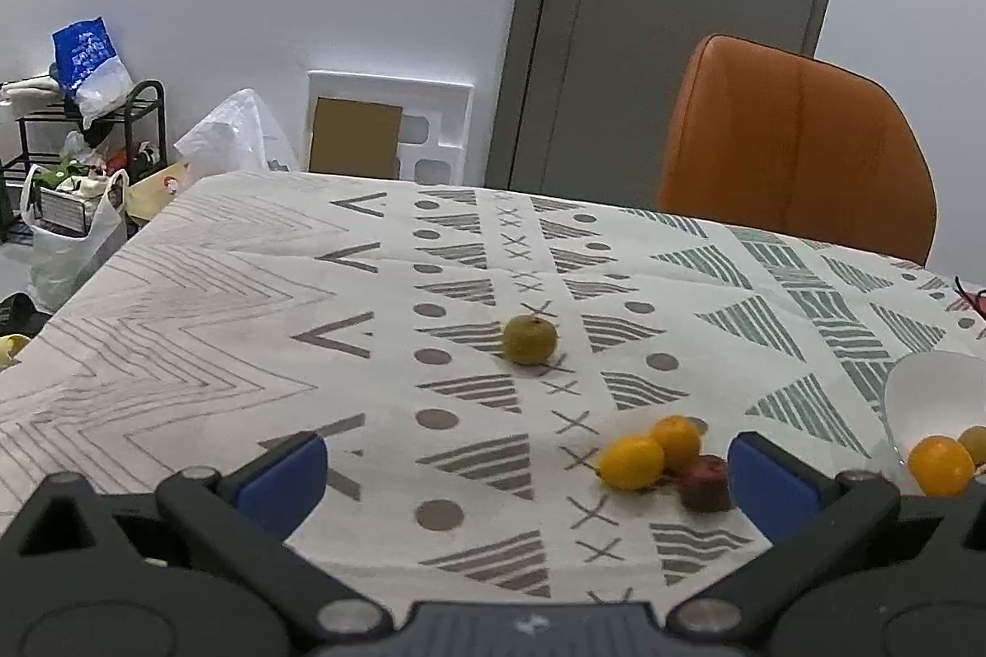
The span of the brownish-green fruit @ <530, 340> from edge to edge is 3 cm.
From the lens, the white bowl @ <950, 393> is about 32 cm away.
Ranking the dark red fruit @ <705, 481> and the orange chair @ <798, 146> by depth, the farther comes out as the orange chair.
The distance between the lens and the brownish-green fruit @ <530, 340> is 31 cm.
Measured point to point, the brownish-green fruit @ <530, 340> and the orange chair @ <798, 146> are 64 cm apart.
